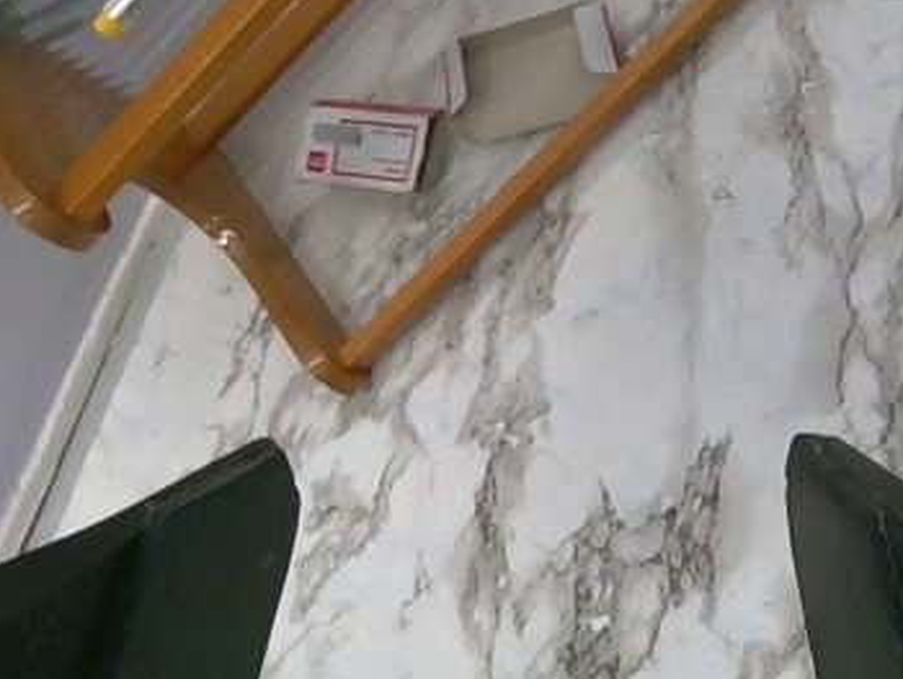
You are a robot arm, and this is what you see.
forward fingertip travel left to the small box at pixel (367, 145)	0.293 metres.
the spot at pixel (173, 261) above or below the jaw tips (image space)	Above.
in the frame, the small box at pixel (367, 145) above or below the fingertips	Above.
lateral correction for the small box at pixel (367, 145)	Left.
